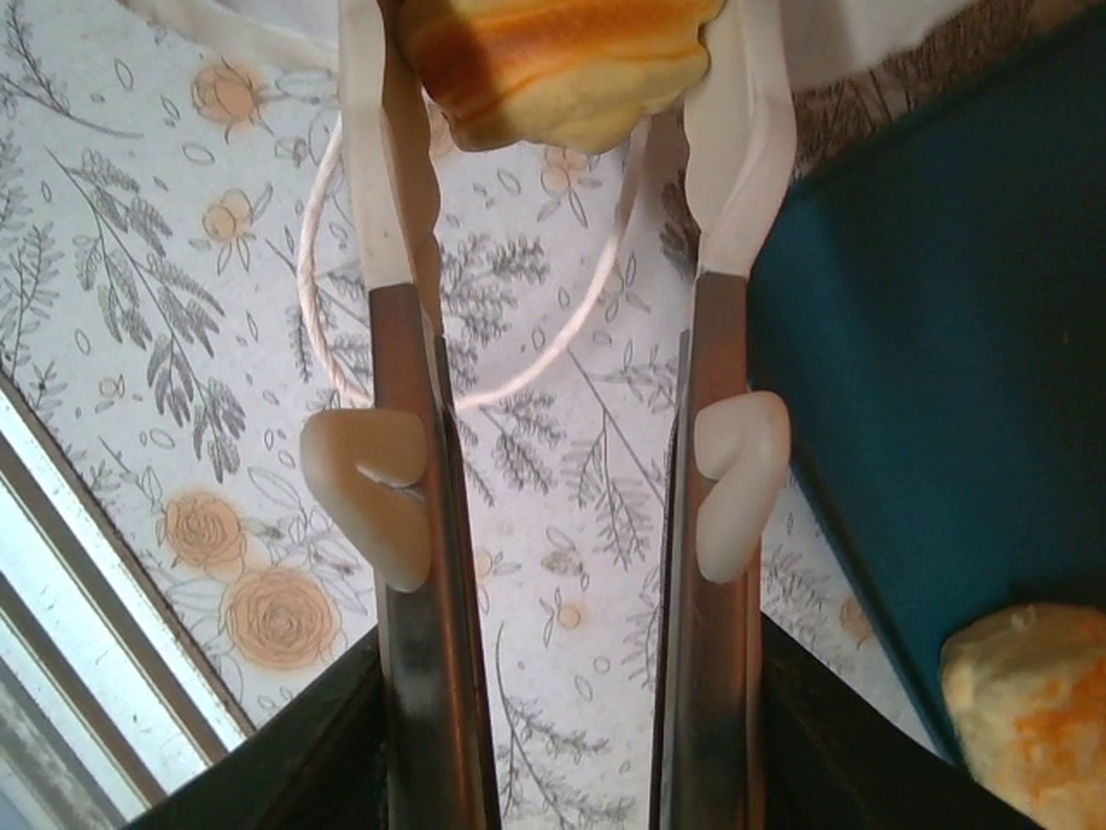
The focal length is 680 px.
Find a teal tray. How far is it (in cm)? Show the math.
Location: (927, 294)
Opposite edges: (928, 108), (928, 727)
Apparent size = 727 - 108 = 619 px
Actual size ≈ 20.6 cm
Depth = focal length * actual size / apparent size = 680 * 20.6 / 619 = 22.6 cm
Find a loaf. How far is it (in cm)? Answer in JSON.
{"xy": [1023, 673], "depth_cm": 19.8}
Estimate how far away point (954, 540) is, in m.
0.227
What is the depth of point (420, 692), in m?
0.071
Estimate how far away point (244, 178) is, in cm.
20.9
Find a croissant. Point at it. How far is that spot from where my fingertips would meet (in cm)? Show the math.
Where the fingertips would meet: pixel (569, 646), depth ≈ 9.6 cm
Croissant: pixel (562, 73), depth ≈ 10.7 cm
Ahead = object depth - fingertip depth = 10.7 - 9.6 = 1.1 cm
Right of the fingertips ≈ -0.1 cm
Down from the fingertips ≈ -8.8 cm
Distance = sqrt(ahead^2 + right^2 + down^2) = sqrt(1.1^2 + (-0.1)^2 + (-8.8)^2) = 8.9 cm
